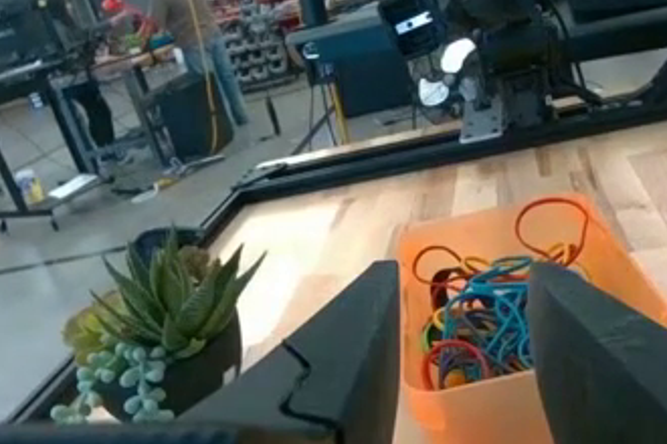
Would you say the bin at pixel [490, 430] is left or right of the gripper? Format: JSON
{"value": "right"}
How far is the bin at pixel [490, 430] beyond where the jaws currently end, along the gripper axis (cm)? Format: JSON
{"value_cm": 10.3}
